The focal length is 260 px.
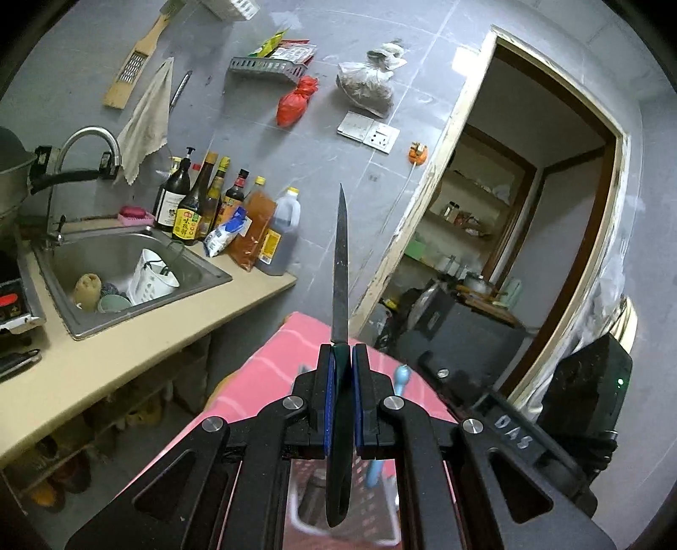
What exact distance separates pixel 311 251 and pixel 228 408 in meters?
0.574

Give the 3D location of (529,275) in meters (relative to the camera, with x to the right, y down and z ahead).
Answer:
(1.171, -0.063, 1.291)

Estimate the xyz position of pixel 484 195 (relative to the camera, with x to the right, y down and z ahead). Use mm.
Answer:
(1177, -734, 1789)

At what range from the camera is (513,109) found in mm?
1353

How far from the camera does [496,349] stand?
1.094 meters

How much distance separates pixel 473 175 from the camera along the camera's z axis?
1745 millimetres

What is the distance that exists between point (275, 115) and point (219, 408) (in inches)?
32.97

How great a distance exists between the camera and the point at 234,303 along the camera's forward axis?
49.7 cm

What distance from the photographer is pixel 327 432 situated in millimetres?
71

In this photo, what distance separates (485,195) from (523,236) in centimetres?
48.3

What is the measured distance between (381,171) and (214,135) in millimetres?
622

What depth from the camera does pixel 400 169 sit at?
0.676m

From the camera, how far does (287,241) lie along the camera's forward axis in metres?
0.707

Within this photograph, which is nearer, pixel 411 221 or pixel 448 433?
pixel 448 433

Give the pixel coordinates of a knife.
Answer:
(341, 262)

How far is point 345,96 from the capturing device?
2.126ft

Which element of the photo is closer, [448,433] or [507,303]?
[448,433]

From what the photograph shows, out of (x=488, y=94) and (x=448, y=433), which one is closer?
(x=448, y=433)
